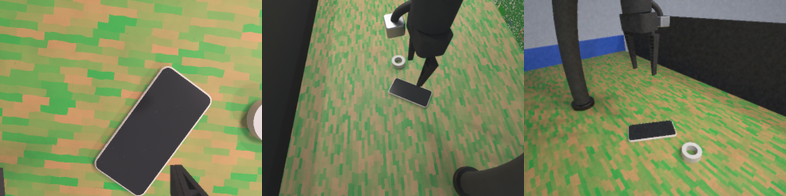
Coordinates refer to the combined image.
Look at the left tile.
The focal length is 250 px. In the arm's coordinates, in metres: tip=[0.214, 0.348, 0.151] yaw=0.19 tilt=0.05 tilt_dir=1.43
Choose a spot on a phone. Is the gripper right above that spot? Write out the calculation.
Phone: pixel (153, 130)
Where the gripper would land: (119, 116)
Gap right in the picture ≈ 0.041 m
Gap up in the picture ≈ -0.017 m
Picture right, in the arm's axes = (cos(yaw), sin(yaw)) = (cos(0.19), sin(0.19)) = (0.982, 0.189)
Picture up, in the arm's axes = (-sin(yaw), cos(yaw)) = (-0.189, 0.982)
Move = gap right * picture right + gap up * picture up = 0.041 * (0.982, 0.189) + (-0.017) * (-0.189, 0.982) = (0.043, -0.009) m
Goal = tip + move = (0.214, 0.348) + (0.043, -0.009) = (0.257, 0.339) m
Length of the move = sqrt(0.043^2 + (-0.009)^2) = 0.044 m
Lined up (within 0.02 m)? 0.044 >= 0.02, so no
